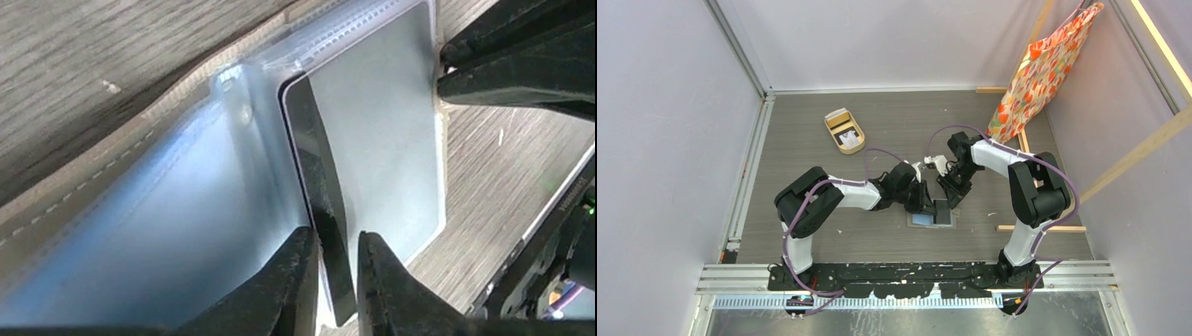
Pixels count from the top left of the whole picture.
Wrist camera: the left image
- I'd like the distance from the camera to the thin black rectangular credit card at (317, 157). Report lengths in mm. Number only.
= 134
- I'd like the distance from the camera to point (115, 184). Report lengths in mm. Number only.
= 111
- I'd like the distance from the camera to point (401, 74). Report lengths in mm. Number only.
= 147
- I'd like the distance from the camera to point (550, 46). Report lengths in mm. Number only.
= 110
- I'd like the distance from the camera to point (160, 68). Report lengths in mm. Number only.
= 112
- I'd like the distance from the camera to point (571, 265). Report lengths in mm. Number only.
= 343
